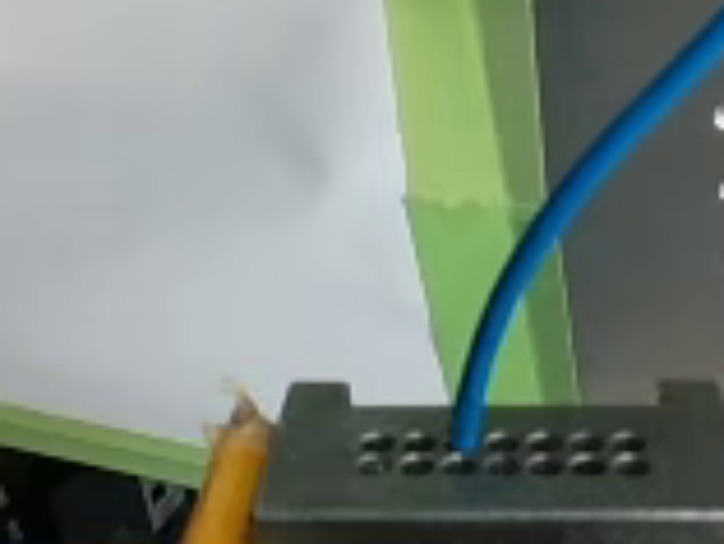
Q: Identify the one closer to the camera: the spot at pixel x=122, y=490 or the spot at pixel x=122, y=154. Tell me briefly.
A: It's the spot at pixel x=122, y=154.
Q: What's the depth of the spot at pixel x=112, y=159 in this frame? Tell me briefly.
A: Looks like 43.0 centimetres.
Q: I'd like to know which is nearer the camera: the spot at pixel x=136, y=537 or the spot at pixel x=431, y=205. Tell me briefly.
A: The spot at pixel x=431, y=205, I think.
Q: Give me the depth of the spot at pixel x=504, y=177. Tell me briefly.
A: Maybe 34.9 centimetres.
